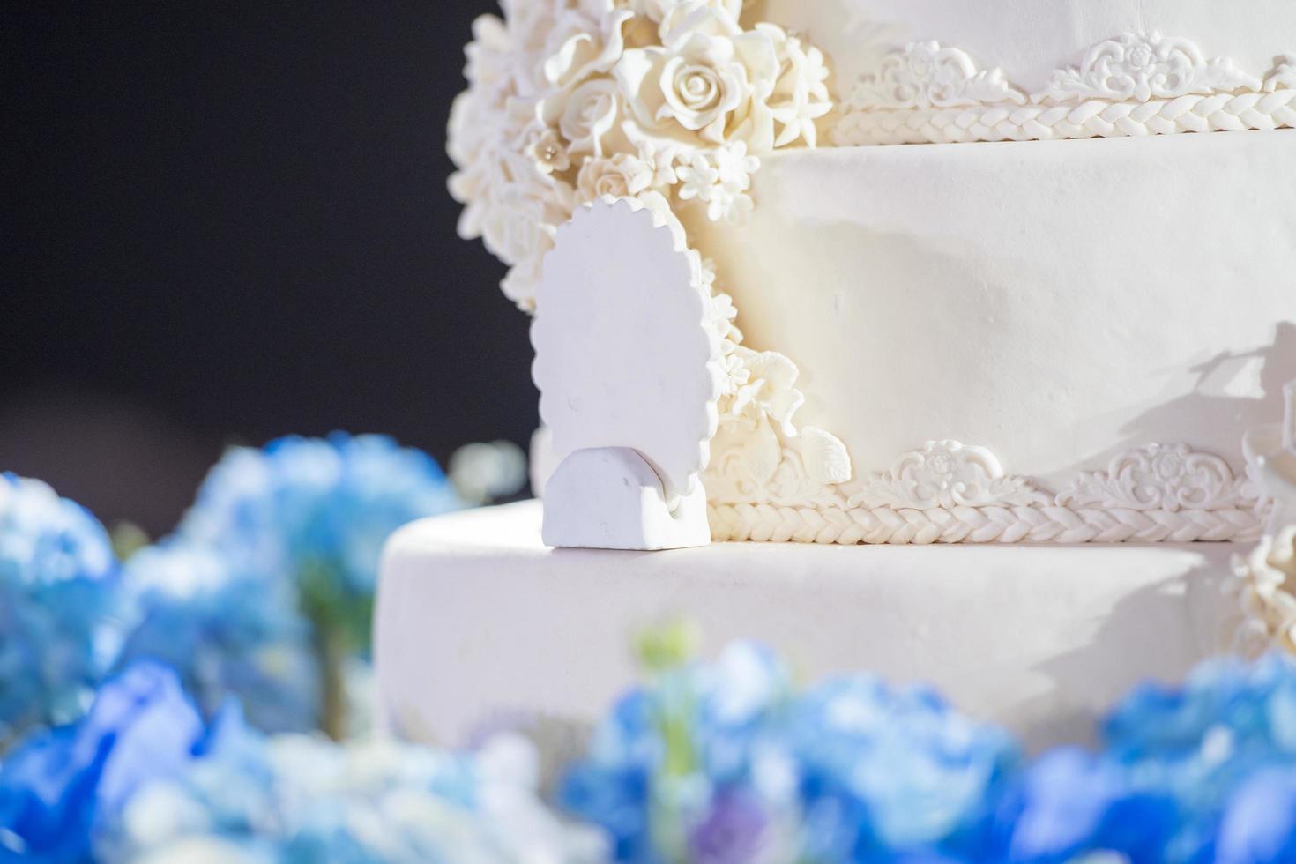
Query: The white cake topper located at (625, 380) — depth (centimetres)? Just the number.
Result: 66.8
Query: distance from camera to the spot at pixel (1294, 716) (centimetres)? Just the number.
Result: 44.8
Query: The white cake topper located at (625, 380) is how far from the spot at pixel (912, 430) (centimetres)? Just the number.
Result: 8.8
Query: Along the viewing direction, how far away is the spot at pixel (120, 604) (centimetres)? Just the number.
Result: 74.9
